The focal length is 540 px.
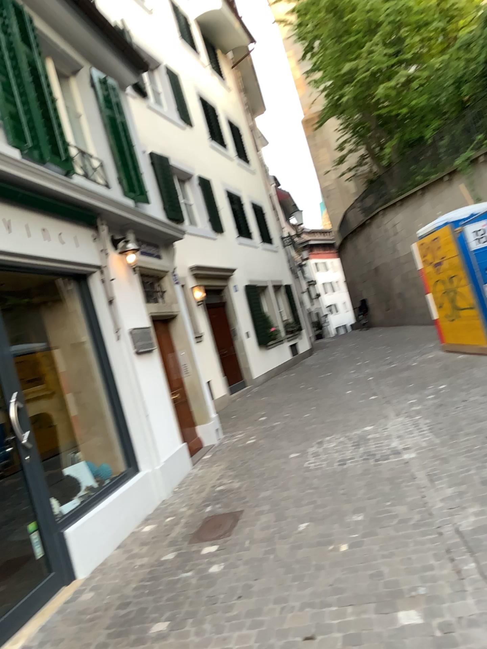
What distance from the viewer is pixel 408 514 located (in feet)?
11.5

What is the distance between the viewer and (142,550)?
162 inches

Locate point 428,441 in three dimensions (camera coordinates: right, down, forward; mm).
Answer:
(1679, 1080, 4922)

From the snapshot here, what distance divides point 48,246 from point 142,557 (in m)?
2.61

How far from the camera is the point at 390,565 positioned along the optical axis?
2930 millimetres

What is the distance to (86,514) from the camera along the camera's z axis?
426 centimetres

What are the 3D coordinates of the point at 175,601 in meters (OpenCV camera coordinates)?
(-0.41, 1.64, 3.18)

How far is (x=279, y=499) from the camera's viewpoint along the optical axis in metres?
4.43

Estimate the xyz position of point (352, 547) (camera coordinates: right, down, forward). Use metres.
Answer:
(0.65, 1.35, 3.25)

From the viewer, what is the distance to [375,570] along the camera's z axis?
292 centimetres

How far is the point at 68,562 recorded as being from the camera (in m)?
3.84

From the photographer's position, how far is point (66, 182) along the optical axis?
4.69 metres

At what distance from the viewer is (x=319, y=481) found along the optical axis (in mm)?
4598

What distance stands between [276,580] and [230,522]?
114 centimetres
